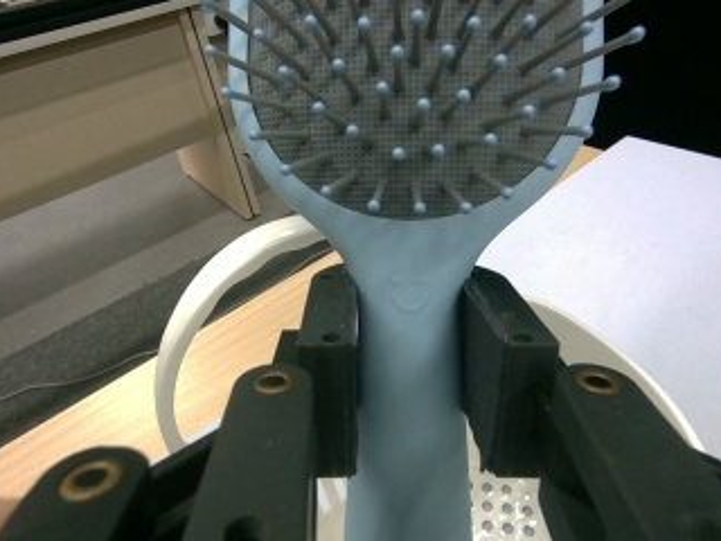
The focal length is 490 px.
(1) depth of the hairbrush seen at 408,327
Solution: about 9.3 cm
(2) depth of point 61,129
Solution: about 129.6 cm
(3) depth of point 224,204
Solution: about 193.3 cm
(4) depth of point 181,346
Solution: about 11.9 cm
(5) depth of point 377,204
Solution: about 8.5 cm
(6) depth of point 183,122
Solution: about 149.5 cm
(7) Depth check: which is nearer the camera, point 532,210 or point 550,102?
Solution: point 550,102
